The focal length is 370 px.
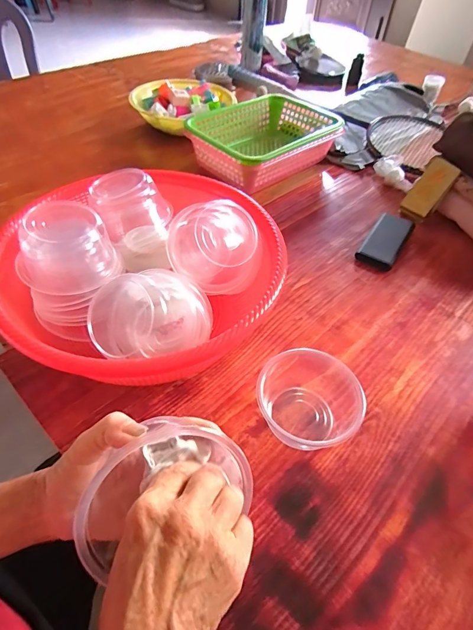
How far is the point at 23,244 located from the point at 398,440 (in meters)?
0.492

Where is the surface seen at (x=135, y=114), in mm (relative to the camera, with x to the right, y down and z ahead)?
(-261, -518, 961)

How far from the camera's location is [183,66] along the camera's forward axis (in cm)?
133.3

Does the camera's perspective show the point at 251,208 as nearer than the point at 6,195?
Yes

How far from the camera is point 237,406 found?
0.454 metres

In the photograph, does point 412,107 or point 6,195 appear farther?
point 412,107

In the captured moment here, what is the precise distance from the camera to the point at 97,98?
104.6 cm

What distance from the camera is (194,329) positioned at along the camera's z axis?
1.459ft

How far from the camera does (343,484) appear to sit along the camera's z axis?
40.0 centimetres

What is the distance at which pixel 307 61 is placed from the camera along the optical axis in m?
1.267

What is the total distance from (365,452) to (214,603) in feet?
0.878

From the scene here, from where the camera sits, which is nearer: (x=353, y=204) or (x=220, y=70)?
(x=353, y=204)

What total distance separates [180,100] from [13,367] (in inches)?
29.00

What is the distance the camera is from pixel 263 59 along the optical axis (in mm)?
1225

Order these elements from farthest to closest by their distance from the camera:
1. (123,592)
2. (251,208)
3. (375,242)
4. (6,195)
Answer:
(6,195), (375,242), (251,208), (123,592)

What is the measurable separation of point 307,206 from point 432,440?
0.487 metres

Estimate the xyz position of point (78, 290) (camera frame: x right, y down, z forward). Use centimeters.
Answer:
(-18.1, -2.8, 42.6)

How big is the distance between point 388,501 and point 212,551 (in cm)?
25.2

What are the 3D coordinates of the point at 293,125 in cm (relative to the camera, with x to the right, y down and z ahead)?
(13.8, -45.8, 89.7)

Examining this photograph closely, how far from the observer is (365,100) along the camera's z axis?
3.379 feet

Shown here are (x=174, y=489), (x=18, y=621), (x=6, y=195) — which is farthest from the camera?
(x=6, y=195)

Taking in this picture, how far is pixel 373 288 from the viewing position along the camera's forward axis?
0.598m

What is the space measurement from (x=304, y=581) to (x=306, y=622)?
0.029 meters
